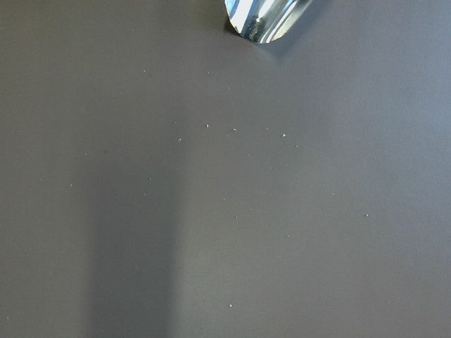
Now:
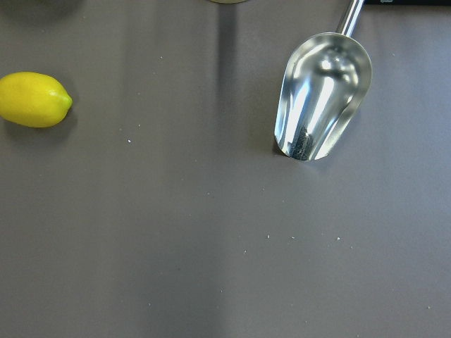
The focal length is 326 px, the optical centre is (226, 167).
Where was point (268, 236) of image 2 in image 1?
[207, 126]
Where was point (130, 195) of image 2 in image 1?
[53, 64]
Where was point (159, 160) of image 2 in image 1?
[90, 26]
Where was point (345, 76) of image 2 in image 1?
out of view
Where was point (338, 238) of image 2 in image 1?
[284, 134]
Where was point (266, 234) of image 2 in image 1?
[205, 123]
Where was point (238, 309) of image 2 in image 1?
[167, 198]
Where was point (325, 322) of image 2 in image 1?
[256, 219]
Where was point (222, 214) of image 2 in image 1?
[158, 96]
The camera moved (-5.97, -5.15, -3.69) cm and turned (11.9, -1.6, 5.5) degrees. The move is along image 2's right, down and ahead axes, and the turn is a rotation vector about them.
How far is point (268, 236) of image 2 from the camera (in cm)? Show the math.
In image 1: (207, 126)
Lens distortion: small
Corrected for the turn = (207, 126) rotated by (-11.9, 1.6, -5.5) degrees = (216, 195)
Disparity in x = 216 - 268 = -52 px
Pixels from centre = 216 - 226 = -10 px
Depth = (focal length * move right - pixels from centre * move ahead) / disparity = (326 * (-5.97) - (-10) * (-3.69)) / (-52) = (-1946.22 - 36.9) / (-52) = -1983.12 / (-52) = 38.1 cm
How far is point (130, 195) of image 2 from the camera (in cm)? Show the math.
In image 1: (53, 64)
Lens distortion: small
Corrected for the turn = (53, 64) rotated by (-11.9, 1.6, -5.5) degrees = (65, 151)
Disparity in x = 65 - 130 = -65 px
Pixels from centre = 65 - 226 = -161 px
Depth = (focal length * move right - pixels from centre * move ahead) / disparity = (326 * (-5.97) - (-161) * (-3.69)) / (-65) = (-1946.22 - 594.09) / (-65) = -2540.31 / (-65) = 39.1 cm
